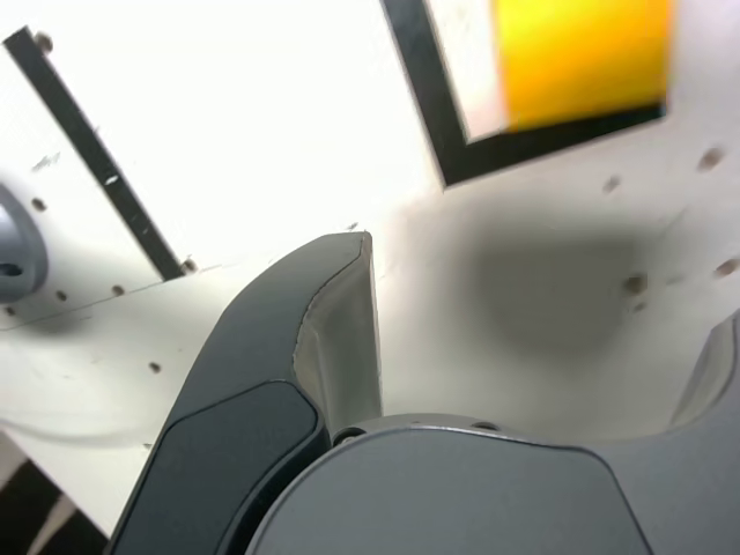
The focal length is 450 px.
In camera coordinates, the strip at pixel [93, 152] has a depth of 254 millimetres.
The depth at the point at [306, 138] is 224 millimetres.
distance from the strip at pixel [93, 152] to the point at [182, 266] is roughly 81 millimetres
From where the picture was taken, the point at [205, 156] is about 241 millimetres away.
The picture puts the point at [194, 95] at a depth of 225 millimetres.
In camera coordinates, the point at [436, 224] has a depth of 233 millimetres.
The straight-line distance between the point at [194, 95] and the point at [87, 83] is 61 millimetres.
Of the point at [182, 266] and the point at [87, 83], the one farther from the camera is the point at [182, 266].
